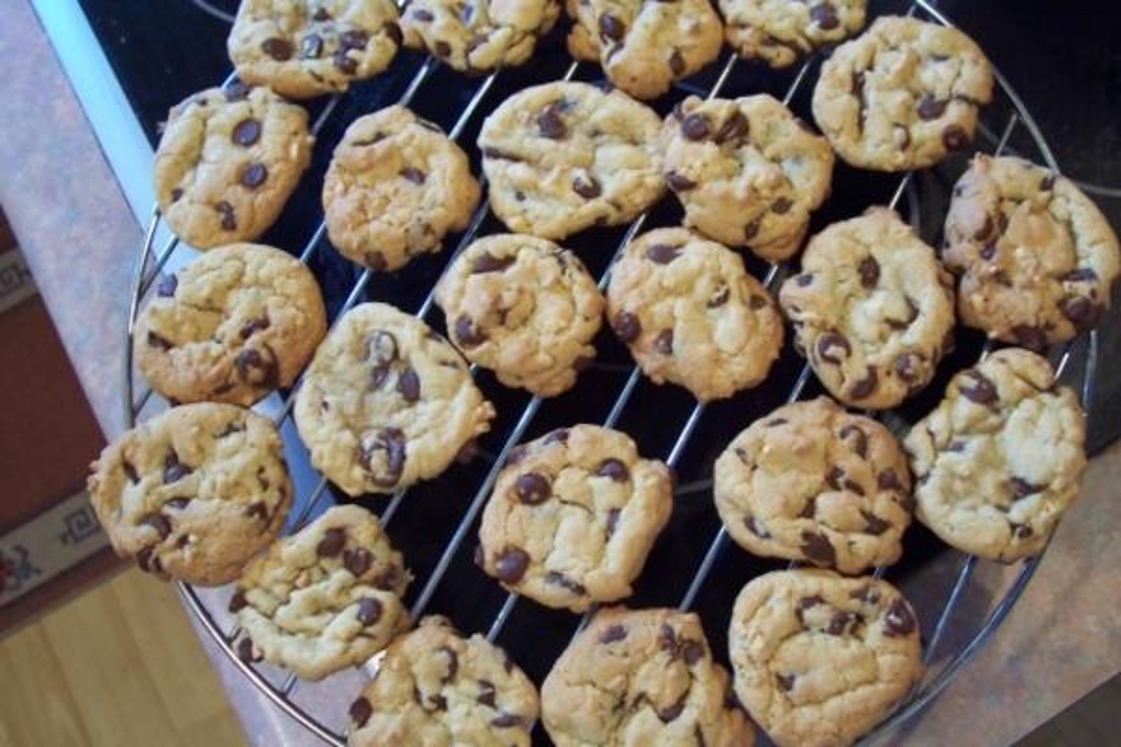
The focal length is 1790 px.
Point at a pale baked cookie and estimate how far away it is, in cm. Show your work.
Position in the image: (998, 456)
Edge pixels: (972, 551), (1028, 352)
Apparent size = √((1028 − 972)² + (551 − 352)²) = 207 px
Actual size ≈ 6.3 cm
Distance from the camera = focal length × actual size / apparent size = 1790 × 6.3 / 207 = 54.5 cm
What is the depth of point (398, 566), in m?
0.552
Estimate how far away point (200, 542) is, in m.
0.554
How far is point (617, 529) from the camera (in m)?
0.544
